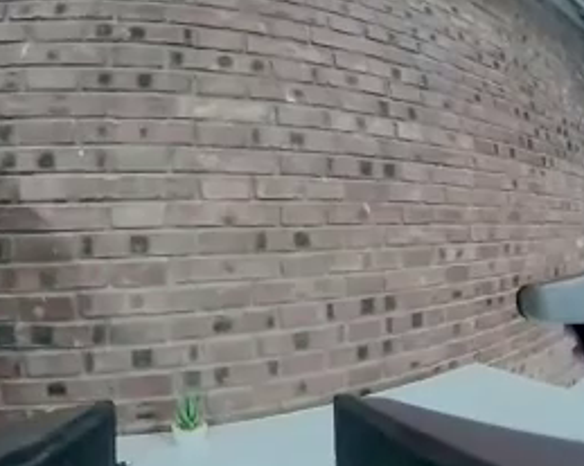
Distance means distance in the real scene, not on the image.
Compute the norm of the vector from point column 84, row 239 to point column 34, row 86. 336 mm
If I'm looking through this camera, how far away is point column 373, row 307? 859 mm
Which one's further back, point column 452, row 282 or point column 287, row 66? Point column 452, row 282
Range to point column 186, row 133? 666 mm
